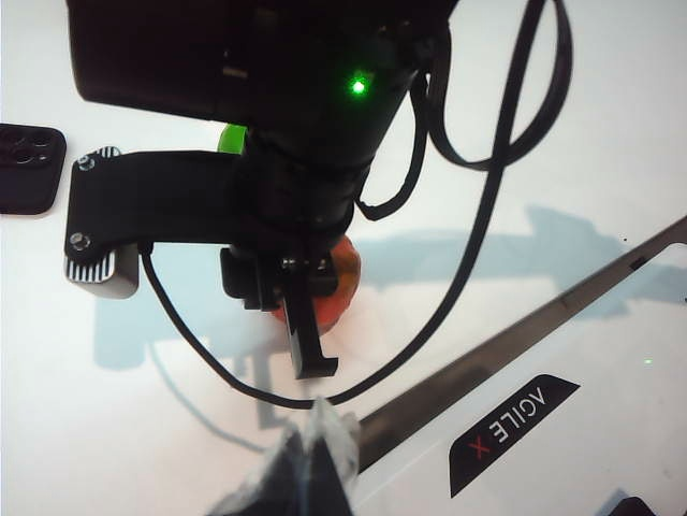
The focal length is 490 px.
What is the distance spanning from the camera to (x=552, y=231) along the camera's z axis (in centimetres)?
48.5

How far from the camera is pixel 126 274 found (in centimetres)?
22.1

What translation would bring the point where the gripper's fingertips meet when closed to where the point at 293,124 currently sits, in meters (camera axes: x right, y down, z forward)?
(-0.011, -0.084, 0.072)

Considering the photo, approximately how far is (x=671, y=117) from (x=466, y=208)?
393mm

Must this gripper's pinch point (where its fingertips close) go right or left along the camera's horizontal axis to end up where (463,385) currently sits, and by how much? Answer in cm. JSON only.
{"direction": "right", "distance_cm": 9.6}

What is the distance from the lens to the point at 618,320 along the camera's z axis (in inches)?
17.84

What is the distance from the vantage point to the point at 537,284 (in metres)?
0.444

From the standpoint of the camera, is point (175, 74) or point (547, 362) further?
point (547, 362)

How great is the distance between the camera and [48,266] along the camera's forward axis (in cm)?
34.3

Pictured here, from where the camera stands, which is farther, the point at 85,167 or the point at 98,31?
the point at 85,167

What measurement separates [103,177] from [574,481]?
14.46 inches

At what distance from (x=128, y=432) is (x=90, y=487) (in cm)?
3.4

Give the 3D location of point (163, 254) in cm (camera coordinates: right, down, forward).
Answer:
(-14.3, -0.4, 36.9)

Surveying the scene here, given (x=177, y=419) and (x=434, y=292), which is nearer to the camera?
(x=177, y=419)

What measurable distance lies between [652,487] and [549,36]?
1.901ft

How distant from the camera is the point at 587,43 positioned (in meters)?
0.702

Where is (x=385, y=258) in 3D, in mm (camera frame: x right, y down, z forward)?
(29, -1, 417)

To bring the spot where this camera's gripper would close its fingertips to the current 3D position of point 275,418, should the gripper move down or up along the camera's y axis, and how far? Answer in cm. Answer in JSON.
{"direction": "down", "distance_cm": 6.9}

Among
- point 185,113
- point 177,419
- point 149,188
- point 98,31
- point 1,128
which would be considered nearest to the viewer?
point 98,31

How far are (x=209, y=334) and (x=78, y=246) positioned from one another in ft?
0.496

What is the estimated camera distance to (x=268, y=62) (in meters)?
0.148

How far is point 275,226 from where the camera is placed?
0.218 metres

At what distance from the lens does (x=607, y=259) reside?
0.483 metres

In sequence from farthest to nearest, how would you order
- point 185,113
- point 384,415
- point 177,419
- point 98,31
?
point 384,415 > point 177,419 > point 185,113 > point 98,31

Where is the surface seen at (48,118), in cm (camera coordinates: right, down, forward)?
(-25.2, -11.6, 40.6)

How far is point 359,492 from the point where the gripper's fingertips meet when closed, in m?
0.254

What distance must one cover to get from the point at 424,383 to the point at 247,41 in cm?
28.8
